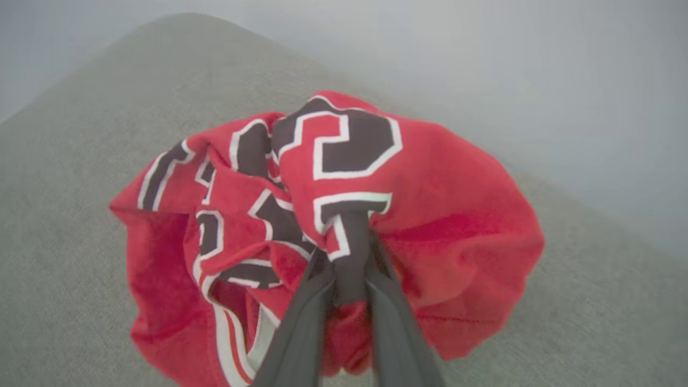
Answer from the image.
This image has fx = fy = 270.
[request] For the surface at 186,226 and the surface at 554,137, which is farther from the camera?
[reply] the surface at 554,137
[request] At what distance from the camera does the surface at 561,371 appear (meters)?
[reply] 0.178 meters
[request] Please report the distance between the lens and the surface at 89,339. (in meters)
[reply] 0.199 meters
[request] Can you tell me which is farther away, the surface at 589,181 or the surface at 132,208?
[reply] the surface at 589,181
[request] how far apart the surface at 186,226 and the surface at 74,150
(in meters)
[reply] 0.262 meters
